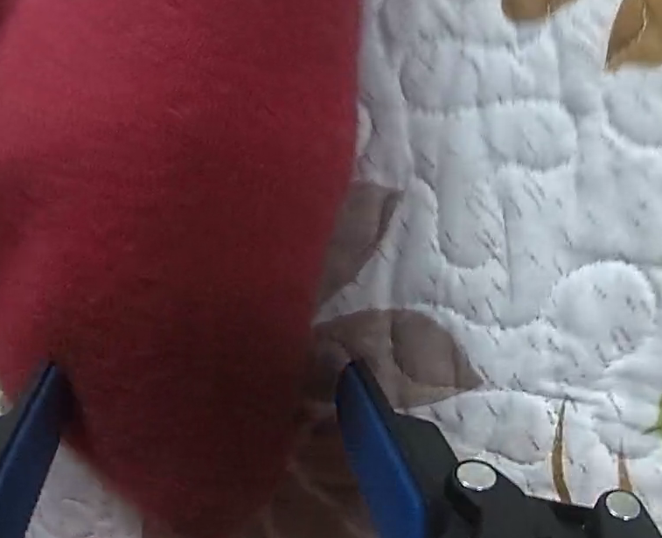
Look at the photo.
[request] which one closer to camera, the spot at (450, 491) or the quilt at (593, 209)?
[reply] The spot at (450, 491).
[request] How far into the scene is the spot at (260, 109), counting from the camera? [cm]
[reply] Approximately 11.0 cm.
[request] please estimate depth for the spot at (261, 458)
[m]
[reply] Approximately 0.137 m.
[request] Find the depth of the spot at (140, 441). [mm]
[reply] Approximately 125 mm.
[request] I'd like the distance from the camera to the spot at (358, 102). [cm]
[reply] Approximately 13.5 cm.
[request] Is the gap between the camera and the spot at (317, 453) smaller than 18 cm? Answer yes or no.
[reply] Yes.
